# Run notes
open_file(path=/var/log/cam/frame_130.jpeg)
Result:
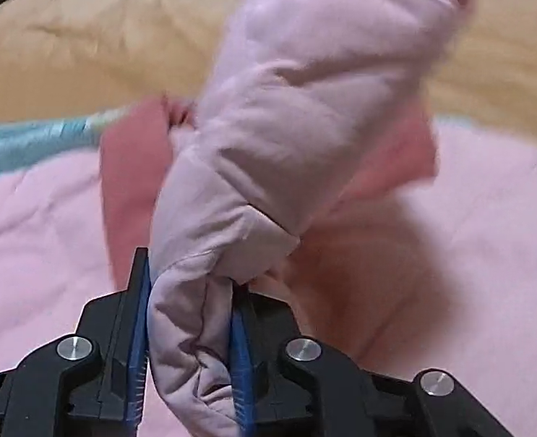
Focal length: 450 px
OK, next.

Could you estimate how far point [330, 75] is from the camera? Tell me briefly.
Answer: 3.5 in, roughly.
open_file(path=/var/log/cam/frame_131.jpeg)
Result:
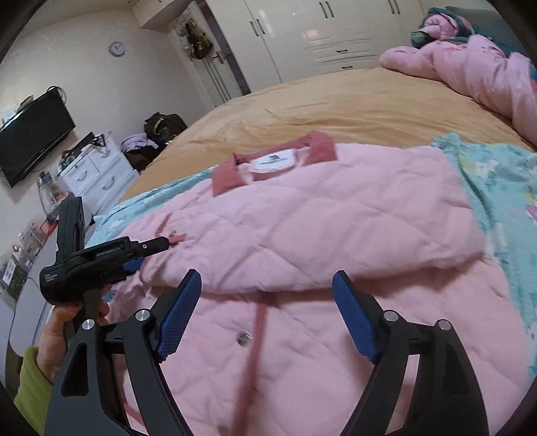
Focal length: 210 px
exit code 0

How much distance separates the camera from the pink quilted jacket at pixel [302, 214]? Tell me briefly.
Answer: Maybe 7.9 in.
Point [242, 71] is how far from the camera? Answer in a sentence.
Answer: It's 80.2 in away.
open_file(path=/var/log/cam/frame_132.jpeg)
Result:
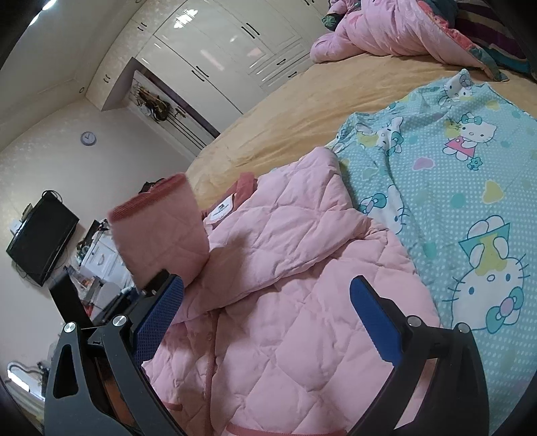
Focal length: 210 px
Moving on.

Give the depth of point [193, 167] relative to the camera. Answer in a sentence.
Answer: I'd estimate 57.3 in.
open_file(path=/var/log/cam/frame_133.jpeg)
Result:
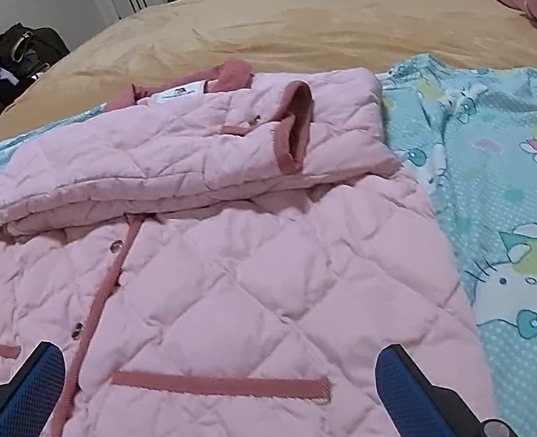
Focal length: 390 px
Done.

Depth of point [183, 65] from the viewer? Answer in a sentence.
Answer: I'd estimate 29.6 in.
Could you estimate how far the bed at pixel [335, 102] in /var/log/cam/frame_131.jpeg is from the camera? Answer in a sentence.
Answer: It's about 24.7 in away.
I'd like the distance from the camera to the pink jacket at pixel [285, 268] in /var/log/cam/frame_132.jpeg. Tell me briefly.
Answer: Roughly 9.3 in from the viewpoint.
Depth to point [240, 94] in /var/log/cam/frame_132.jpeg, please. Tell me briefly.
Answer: Somewhere near 84.8 in.
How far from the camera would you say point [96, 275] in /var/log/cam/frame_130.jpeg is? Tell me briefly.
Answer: Looks like 9.6 in.
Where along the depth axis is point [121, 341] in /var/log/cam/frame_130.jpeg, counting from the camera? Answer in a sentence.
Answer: It's about 3.2 in away.
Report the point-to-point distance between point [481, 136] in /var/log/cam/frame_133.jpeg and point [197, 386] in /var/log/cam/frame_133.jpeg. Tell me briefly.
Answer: Approximately 15.2 in.
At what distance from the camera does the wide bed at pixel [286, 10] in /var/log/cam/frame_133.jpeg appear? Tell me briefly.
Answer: Close to 37.4 in.
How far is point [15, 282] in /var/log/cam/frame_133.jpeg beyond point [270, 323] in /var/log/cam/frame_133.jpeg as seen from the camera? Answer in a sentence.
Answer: Point [15, 282] in /var/log/cam/frame_133.jpeg sits 3.6 in further back.
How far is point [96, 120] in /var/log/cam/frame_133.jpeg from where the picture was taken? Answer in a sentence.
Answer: The camera is 18.0 in from point [96, 120] in /var/log/cam/frame_133.jpeg.
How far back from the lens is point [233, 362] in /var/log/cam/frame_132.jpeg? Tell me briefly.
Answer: 8.2 in from the camera.
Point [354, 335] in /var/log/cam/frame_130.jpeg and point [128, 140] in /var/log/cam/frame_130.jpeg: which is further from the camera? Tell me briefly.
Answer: Looks like point [128, 140] in /var/log/cam/frame_130.jpeg.
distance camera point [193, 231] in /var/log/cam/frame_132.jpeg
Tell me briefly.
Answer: Approximately 10.7 in.
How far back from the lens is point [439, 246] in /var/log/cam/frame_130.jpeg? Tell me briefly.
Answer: Roughly 9.2 in from the viewpoint.
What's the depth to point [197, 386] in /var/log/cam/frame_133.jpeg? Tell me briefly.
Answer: Close to 8.4 in.
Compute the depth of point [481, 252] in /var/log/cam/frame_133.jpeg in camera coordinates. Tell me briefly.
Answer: About 10.7 in.
